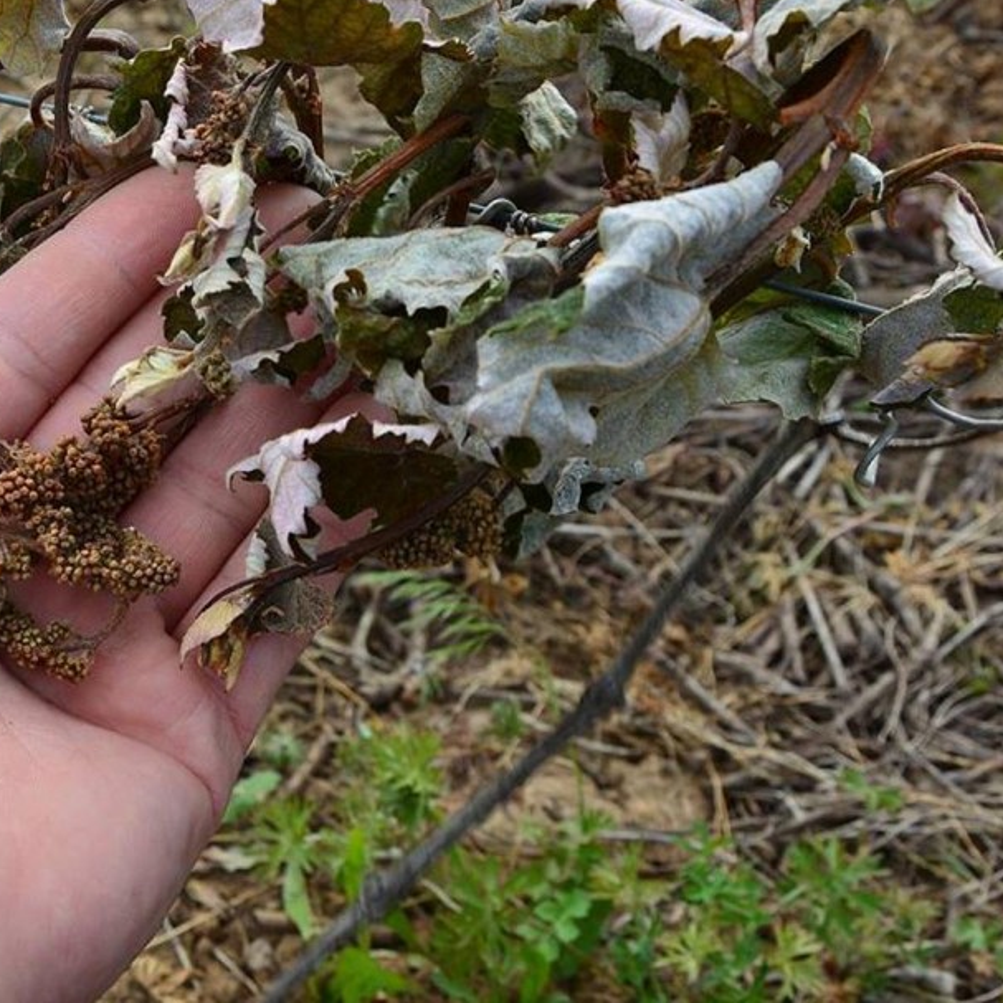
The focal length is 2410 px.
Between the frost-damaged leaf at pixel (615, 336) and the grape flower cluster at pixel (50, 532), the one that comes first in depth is the frost-damaged leaf.
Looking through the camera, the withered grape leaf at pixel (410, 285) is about 40.2cm away.
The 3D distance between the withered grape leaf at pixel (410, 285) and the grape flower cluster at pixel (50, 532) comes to 9.0cm.
